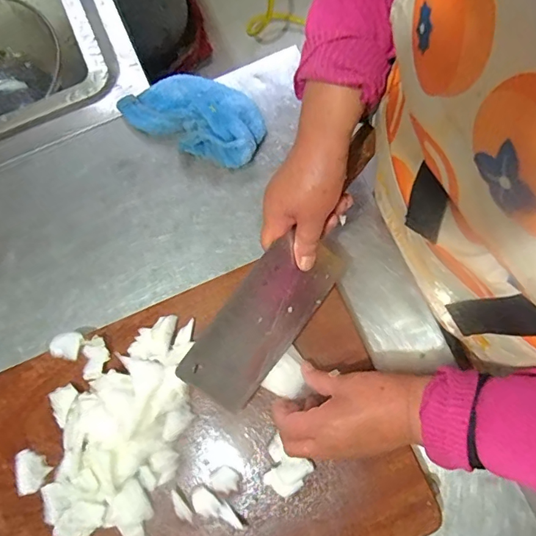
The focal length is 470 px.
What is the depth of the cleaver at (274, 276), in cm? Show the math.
Opposite edges: (374, 131), (185, 382)
Physical span: about 31.9 cm
Span in the image = sqrt((374 - 185)^2 + (382 - 131)^2) = 314 px
Depth = focal length * physical span / span in the image = 470 * 31.9 / 314 = 47.7 cm
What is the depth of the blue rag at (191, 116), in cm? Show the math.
Opposite edges: (123, 97), (257, 150)
Physical span: about 18.1 cm
Span in the image = sqrt((257 - 123)^2 + (150 - 97)^2) = 144 px
Depth = focal length * physical span / span in the image = 470 * 18.1 / 144 = 59.1 cm
